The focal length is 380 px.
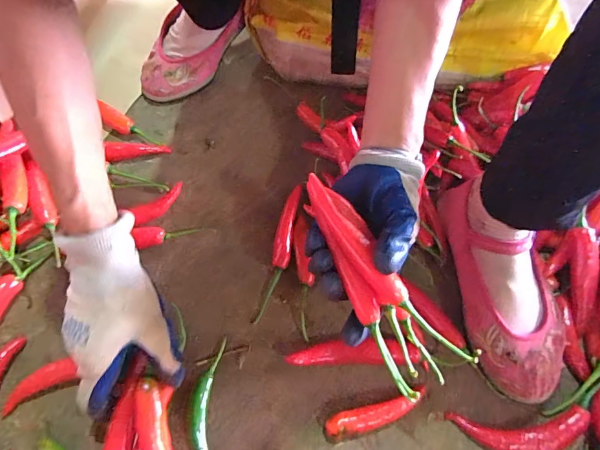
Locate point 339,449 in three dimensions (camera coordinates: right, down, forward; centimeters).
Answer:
(3.5, 19.9, 34.0)

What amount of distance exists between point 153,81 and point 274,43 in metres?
0.17

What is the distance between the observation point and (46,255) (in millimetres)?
420

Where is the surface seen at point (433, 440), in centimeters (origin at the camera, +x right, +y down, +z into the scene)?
(12.0, 19.4, 34.5)

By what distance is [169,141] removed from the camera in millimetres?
511

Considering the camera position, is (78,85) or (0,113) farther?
(0,113)

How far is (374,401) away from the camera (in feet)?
1.16

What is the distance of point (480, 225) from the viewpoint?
0.38m

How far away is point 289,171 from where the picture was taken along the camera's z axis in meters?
0.48

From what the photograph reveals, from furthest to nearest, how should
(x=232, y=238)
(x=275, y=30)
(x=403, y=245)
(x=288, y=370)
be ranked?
(x=275, y=30) > (x=232, y=238) > (x=288, y=370) > (x=403, y=245)

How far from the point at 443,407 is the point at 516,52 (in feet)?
1.40

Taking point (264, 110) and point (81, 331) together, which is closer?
point (81, 331)

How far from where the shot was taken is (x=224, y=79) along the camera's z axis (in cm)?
56.5

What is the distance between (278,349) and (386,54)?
0.29m

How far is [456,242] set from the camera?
0.41 m

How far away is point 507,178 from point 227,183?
0.31 m

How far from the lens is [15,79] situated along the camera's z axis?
0.892 ft

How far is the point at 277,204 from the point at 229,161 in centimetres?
9.2

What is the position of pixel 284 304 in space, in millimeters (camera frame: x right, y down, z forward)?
(-17, 84, 405)

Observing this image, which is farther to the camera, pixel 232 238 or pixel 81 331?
pixel 232 238

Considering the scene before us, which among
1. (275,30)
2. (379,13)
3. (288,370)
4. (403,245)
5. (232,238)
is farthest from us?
(275,30)

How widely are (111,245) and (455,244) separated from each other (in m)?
0.33

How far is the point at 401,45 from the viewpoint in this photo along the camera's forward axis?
32.5 cm
